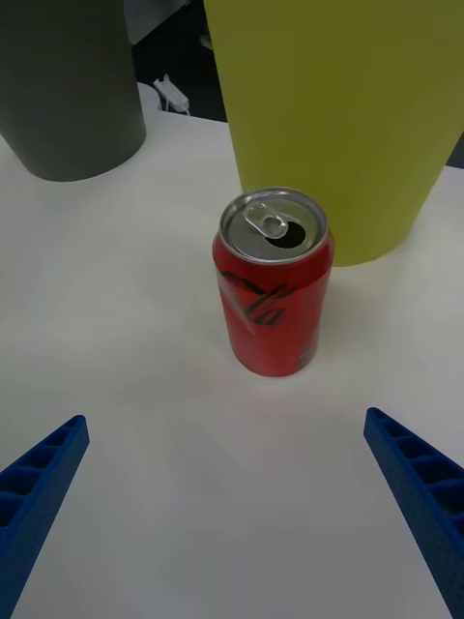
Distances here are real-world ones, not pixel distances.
Distance (the spot at pixel (x=120, y=410), the spot at pixel (x=129, y=392)):
14 mm
the spot at pixel (x=141, y=259) distance from lens:
351 mm
the spot at pixel (x=146, y=534) camera distance:
215 mm
the spot at pixel (x=44, y=170) distance from viewpoint:
433 mm
distance camera to the spot at pixel (x=129, y=392):
270 mm
the spot at pixel (x=120, y=410) or the spot at pixel (x=73, y=162) farther away:
the spot at pixel (x=73, y=162)
